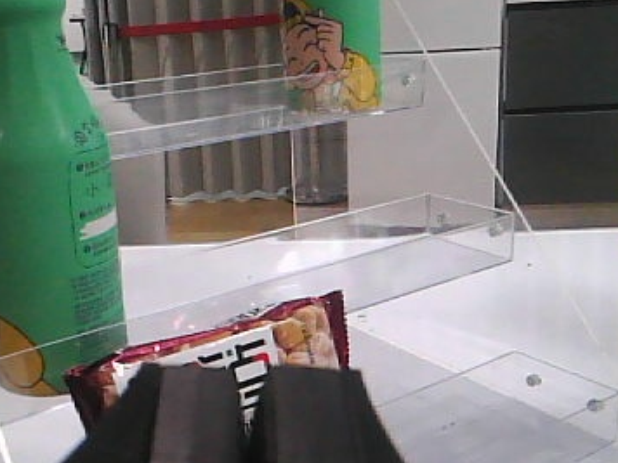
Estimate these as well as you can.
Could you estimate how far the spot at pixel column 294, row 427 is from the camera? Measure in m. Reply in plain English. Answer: The distance from the camera to the spot at pixel column 294, row 427 is 0.098 m.
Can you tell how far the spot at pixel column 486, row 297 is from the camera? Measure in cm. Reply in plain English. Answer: The depth of the spot at pixel column 486, row 297 is 76.5 cm.
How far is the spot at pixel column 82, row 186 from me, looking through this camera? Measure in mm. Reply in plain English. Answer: The spot at pixel column 82, row 186 is at a depth of 364 mm.
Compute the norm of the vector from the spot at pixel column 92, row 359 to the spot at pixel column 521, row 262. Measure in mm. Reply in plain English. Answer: From the spot at pixel column 92, row 359 to the spot at pixel column 521, row 262 it is 568 mm.
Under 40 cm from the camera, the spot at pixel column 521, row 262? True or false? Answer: False
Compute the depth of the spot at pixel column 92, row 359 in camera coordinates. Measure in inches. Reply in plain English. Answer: The distance from the camera to the spot at pixel column 92, row 359 is 14.7 in.
